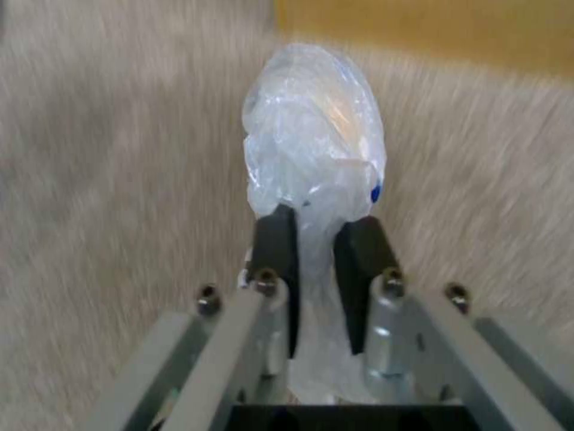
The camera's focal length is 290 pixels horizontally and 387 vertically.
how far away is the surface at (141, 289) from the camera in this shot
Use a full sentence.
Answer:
Relative to the camera, the surface at (141, 289) sits at a depth of 221 millimetres.
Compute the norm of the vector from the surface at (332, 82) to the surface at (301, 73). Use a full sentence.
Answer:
Going straight from the surface at (332, 82) to the surface at (301, 73) covers 14 millimetres.
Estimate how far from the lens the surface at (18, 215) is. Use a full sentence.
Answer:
The camera is separated from the surface at (18, 215) by 271 millimetres.
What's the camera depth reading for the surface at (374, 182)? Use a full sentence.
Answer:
From the lens, the surface at (374, 182) is about 123 millimetres away.
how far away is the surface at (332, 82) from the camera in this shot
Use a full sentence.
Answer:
The camera is separated from the surface at (332, 82) by 129 millimetres.
